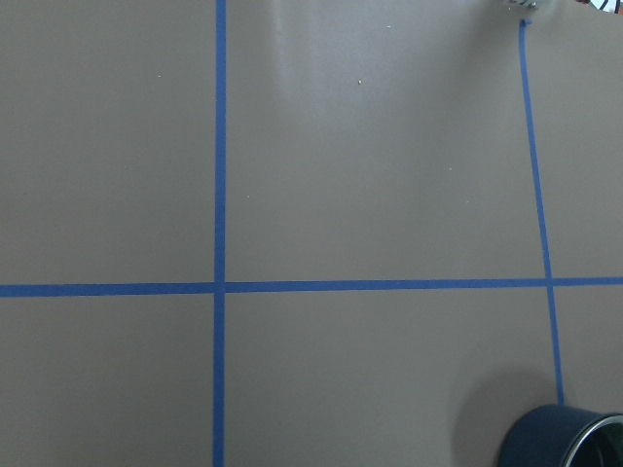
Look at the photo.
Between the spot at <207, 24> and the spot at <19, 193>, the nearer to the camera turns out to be the spot at <19, 193>.
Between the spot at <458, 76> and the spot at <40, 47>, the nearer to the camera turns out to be the spot at <40, 47>.
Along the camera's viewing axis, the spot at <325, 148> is 477 millimeters out.
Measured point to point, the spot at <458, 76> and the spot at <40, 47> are 446 millimeters apart.
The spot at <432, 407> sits 476 millimeters from the camera.
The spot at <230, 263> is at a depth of 427 millimeters.
